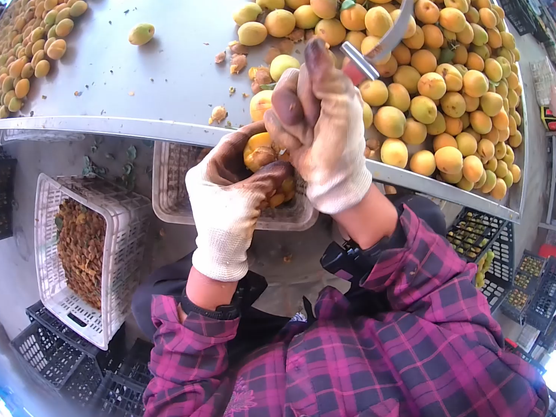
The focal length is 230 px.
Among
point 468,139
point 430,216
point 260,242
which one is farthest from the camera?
point 260,242

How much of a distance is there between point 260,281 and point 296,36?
376mm

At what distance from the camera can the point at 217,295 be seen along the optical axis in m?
0.212

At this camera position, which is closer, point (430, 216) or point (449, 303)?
point (449, 303)

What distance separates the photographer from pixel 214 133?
275mm

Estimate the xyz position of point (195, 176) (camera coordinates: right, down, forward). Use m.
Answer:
(-0.076, -0.029, 0.202)

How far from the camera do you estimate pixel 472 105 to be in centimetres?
27.9

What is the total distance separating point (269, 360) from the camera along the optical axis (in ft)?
0.823

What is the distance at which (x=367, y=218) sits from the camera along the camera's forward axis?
0.655 ft

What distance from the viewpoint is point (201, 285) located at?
8.24 inches

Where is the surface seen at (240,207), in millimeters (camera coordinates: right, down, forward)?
(-32, -1, 197)

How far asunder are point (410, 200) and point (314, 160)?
7.65 inches

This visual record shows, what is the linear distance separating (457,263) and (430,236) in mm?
56

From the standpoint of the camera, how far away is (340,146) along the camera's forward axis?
0.165 meters

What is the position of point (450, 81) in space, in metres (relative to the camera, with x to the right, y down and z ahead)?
(0.288, -0.206, 0.257)

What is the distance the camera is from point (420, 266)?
209mm

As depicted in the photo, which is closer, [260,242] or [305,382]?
[305,382]

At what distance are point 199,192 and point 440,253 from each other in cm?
26.4

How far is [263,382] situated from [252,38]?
1.526 ft

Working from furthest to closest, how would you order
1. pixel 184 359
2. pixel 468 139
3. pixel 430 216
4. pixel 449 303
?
1. pixel 468 139
2. pixel 430 216
3. pixel 184 359
4. pixel 449 303

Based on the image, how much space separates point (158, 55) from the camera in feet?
0.968

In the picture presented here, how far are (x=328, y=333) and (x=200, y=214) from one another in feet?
0.697

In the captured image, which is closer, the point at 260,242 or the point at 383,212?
the point at 383,212
